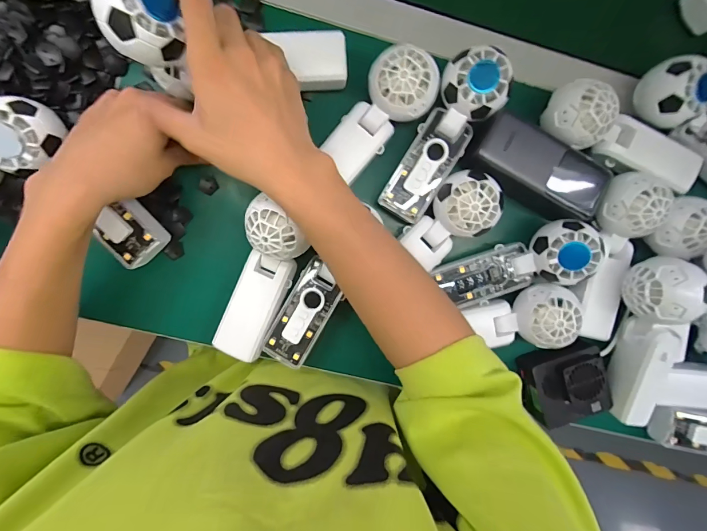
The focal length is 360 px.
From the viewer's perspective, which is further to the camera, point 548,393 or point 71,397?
point 548,393

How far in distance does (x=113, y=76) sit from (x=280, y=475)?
38.0cm

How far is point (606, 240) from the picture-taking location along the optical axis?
37.6cm

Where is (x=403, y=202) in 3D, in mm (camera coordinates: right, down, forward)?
(49, -62, 352)

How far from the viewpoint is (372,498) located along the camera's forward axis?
0.709ft

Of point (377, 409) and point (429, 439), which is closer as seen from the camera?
point (429, 439)

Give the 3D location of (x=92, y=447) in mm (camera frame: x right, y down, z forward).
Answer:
(-196, 136, 266)

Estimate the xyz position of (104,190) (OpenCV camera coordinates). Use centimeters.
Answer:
(-18.9, -5.7, 26.6)

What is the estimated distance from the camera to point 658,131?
0.399m

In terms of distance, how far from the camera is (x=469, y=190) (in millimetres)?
325

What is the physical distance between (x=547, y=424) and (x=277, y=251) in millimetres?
328

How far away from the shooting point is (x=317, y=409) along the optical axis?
0.307m

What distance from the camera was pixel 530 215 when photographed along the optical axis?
398 millimetres

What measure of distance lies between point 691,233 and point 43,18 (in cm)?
62.8

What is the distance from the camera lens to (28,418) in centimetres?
27.8

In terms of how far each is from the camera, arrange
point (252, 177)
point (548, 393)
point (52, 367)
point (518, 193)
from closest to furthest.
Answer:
1. point (252, 177)
2. point (52, 367)
3. point (548, 393)
4. point (518, 193)

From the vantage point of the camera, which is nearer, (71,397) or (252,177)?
(252,177)

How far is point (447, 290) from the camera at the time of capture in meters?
0.367

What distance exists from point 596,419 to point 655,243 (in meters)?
0.252

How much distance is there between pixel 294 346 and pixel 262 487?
14.5 centimetres

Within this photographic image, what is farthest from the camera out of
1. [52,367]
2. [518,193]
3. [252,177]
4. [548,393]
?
[518,193]

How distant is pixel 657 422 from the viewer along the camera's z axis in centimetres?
41.2

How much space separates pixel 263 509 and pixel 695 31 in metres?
0.602
